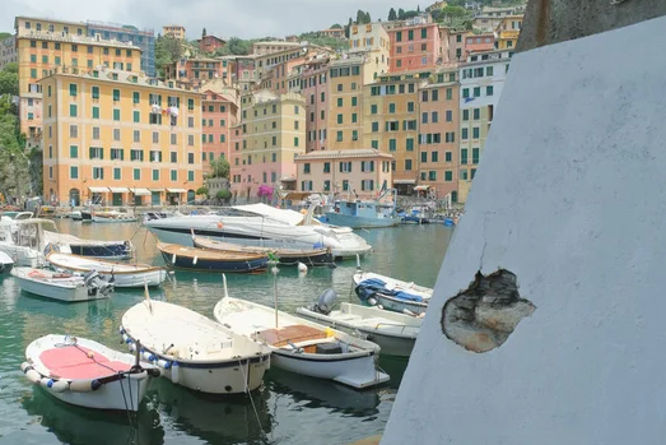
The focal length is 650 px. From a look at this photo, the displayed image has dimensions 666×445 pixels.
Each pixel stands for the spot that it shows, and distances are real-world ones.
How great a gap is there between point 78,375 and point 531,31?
10115 mm

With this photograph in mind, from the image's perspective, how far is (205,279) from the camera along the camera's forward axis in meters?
27.3

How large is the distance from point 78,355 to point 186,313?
10.7 feet

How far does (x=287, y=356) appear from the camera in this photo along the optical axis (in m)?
12.9

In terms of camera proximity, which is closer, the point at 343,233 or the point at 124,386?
the point at 124,386

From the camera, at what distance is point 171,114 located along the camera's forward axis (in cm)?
7115

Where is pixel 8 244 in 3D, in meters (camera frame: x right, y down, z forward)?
(-15.29, 1.02, 30.32)

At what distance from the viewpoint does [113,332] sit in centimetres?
1736

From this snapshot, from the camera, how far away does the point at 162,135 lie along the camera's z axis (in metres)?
71.4

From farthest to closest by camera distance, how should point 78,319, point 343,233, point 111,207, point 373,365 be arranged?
point 111,207 → point 343,233 → point 78,319 → point 373,365

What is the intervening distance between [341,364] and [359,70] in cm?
6514

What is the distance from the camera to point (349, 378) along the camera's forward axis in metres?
12.7

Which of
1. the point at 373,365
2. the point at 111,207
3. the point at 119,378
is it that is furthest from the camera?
the point at 111,207

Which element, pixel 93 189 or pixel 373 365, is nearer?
pixel 373 365

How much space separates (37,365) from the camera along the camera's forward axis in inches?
455

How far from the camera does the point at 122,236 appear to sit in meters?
45.5

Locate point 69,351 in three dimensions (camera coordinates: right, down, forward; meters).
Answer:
(-5.13, 2.51, 12.57)

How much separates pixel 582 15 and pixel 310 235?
31.3 metres

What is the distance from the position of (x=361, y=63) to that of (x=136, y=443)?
6796 cm

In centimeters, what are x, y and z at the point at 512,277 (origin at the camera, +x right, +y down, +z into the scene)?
(86, 26, 315)

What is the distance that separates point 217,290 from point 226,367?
13.6 metres

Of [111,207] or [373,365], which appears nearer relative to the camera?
[373,365]

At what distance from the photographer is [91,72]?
67.0 metres
